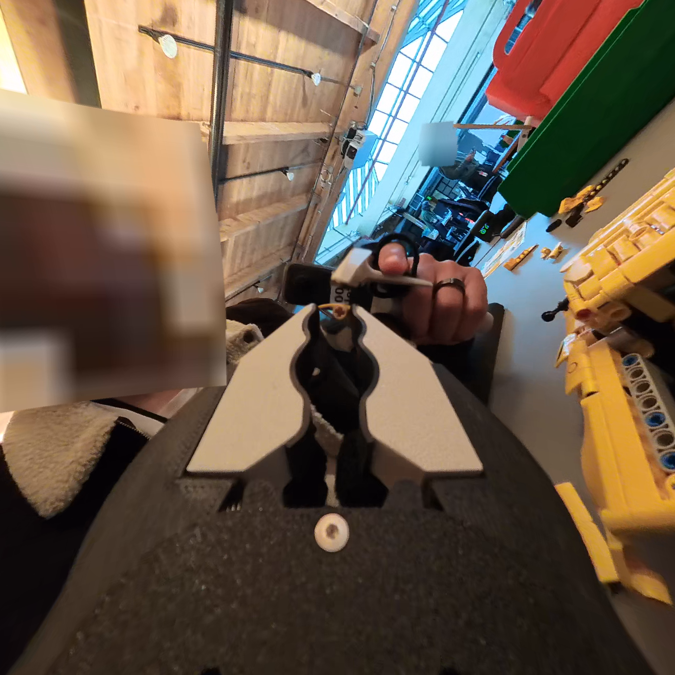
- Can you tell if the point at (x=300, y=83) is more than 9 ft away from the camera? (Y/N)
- Y
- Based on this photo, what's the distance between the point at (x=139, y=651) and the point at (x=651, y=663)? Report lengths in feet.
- approx. 0.5 ft
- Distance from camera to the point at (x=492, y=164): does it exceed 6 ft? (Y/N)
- Y
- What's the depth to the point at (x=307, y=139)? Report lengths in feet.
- approx. 14.5 ft
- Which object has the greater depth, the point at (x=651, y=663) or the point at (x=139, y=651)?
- the point at (x=651, y=663)
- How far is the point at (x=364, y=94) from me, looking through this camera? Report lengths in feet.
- approx. 14.7 ft
